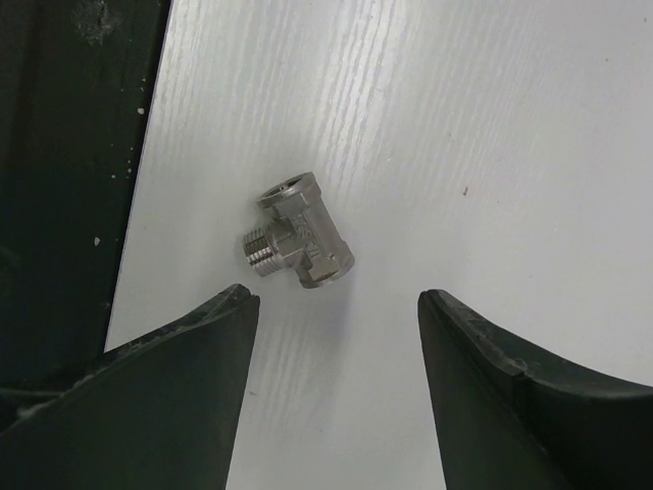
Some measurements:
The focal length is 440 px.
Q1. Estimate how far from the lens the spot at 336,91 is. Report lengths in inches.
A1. 7.3 inches

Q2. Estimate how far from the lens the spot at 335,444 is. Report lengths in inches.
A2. 9.1 inches

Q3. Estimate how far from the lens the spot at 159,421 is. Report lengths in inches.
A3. 3.0 inches

